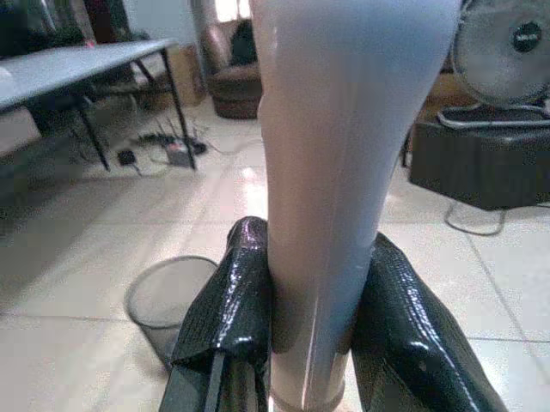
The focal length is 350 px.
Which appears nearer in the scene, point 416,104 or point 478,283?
point 416,104

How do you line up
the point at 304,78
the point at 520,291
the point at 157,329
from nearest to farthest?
the point at 304,78 → the point at 157,329 → the point at 520,291

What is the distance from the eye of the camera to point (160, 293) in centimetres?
86.1

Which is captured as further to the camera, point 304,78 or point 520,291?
point 520,291

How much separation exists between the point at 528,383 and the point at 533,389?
0.041ft

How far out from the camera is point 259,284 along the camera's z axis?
0.062m

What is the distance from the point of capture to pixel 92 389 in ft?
2.791

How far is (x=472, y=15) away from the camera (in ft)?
3.608

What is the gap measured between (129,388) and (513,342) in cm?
94.2

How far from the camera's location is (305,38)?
60 mm

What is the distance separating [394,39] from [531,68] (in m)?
1.421

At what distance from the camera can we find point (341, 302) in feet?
0.222

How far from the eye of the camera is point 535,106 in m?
1.324

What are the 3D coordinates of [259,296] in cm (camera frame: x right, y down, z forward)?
(-0.3, 1.5, 5.9)

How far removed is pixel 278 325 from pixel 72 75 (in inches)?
44.58

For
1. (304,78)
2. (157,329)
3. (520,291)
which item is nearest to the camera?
(304,78)

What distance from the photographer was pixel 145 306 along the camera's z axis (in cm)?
83.5

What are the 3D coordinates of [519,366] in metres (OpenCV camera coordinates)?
(0.558, 0.370, 0.808)

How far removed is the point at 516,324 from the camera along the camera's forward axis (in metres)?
0.893

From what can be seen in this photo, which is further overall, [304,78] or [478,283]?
[478,283]

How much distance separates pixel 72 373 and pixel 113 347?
10.7 cm

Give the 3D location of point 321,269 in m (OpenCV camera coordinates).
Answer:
(0.008, 0.011, 0.063)
